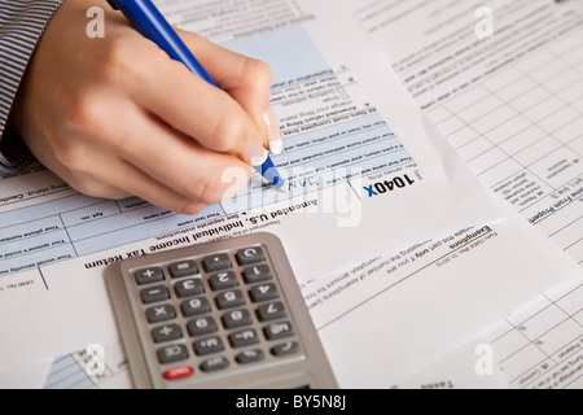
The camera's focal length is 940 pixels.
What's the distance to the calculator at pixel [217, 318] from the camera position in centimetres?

31.9

